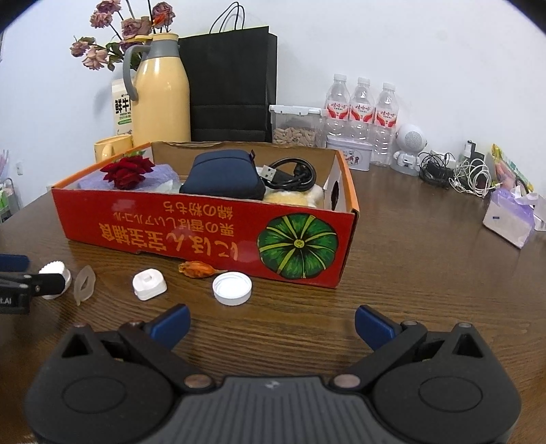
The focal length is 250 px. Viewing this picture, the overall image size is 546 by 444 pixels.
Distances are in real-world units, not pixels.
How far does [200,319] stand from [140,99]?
485 mm

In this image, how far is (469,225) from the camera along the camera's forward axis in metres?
0.343

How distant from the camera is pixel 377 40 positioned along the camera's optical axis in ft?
1.484

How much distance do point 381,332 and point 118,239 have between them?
0.784 ft

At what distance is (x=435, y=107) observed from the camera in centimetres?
51.1

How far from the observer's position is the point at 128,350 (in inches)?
2.89

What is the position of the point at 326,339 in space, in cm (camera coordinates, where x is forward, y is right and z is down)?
(16.4, 3.6, 6.4)

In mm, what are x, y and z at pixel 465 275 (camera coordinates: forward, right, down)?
(226, 217, 33)

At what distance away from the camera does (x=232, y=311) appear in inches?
7.14

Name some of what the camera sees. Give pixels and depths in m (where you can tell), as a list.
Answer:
- flat white cap [232, 289]: 0.187 m
- ridged white cap [56, 272]
- navy pouch [225, 176]: 0.205 m
- red cardboard box [171, 222]: 0.195 m
- tissue pack [510, 219]

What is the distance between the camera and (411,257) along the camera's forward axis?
25.2 centimetres

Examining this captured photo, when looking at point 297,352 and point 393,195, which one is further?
point 393,195

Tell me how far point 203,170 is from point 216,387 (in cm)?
19.6

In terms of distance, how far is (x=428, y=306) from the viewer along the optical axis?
0.189 m

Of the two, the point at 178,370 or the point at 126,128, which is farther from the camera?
the point at 126,128

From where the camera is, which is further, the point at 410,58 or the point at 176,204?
the point at 410,58

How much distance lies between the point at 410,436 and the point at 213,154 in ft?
0.943

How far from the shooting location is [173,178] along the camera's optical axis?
0.317 metres
